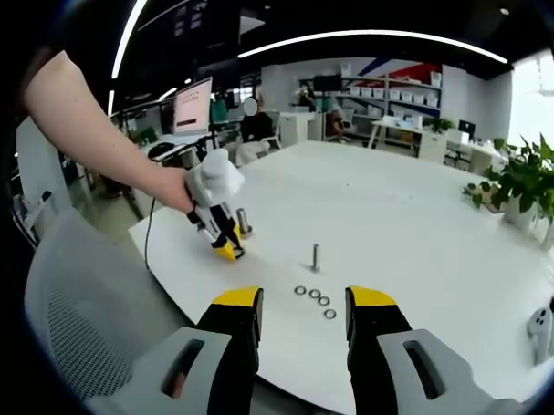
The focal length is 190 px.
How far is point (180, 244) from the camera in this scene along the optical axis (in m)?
0.426

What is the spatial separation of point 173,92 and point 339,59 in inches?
195.76

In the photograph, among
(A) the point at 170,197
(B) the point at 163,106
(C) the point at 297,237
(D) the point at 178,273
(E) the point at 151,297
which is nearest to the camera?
(A) the point at 170,197

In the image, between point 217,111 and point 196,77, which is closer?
point 196,77

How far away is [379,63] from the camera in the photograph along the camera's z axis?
3687 mm

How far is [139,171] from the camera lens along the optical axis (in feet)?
0.753

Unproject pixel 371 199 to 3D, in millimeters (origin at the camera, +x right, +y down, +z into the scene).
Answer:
(284, -24, 532)

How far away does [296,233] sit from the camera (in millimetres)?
434

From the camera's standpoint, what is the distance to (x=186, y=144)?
0.660 m

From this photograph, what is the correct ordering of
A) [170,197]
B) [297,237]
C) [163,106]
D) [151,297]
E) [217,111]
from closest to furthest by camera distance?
[170,197]
[151,297]
[297,237]
[217,111]
[163,106]

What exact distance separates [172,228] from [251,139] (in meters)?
2.416

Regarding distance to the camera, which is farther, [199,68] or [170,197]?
[199,68]

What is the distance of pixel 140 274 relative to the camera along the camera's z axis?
0.338 meters

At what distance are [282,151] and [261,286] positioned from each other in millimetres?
881

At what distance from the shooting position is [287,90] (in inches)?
219.13

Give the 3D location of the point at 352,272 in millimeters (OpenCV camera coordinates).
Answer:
(134, 118, 316)

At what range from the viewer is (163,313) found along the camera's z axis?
267mm

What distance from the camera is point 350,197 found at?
55.2 cm

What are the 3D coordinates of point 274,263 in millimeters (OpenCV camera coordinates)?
(-6, 107, 360)

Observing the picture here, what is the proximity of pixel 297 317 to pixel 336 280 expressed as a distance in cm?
9.8

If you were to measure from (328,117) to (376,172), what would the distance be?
3936mm

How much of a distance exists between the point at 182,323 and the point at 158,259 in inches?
7.43

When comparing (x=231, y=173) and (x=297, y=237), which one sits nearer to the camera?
(x=231, y=173)
